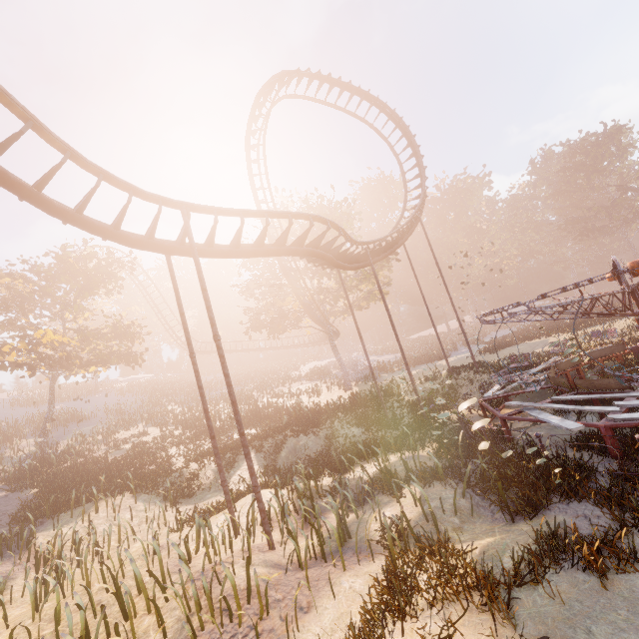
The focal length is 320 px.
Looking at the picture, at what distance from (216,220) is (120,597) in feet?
30.4

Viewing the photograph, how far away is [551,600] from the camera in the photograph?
454 centimetres

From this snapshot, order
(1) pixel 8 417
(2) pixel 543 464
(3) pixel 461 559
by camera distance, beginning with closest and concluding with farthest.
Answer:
(3) pixel 461 559 → (2) pixel 543 464 → (1) pixel 8 417

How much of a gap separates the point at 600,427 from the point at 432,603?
232 inches

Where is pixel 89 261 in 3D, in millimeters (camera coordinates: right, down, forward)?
(-18177, -4613, 25234)

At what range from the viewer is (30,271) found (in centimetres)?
2245

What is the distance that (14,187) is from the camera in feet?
23.3

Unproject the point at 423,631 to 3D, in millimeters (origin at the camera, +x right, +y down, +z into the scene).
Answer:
(1463, 4375, 4480)

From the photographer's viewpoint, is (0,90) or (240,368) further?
(240,368)

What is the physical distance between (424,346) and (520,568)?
4790cm

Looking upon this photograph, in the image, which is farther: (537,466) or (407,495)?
(407,495)

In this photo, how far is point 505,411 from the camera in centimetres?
1493

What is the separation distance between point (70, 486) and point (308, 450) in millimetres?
12053

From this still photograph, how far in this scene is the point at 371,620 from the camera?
5270 mm

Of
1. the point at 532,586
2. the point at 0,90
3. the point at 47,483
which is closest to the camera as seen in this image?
the point at 532,586

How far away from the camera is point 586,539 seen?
543 cm

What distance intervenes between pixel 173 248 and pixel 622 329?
26.2 metres

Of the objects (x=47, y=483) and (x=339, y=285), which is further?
(x=339, y=285)

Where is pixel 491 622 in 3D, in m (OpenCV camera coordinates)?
(2.42, 4.26, 4.50)

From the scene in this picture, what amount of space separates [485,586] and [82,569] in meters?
11.2

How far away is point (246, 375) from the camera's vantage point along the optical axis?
5216 cm

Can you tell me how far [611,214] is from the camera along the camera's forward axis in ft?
161

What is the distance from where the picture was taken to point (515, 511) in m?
7.23
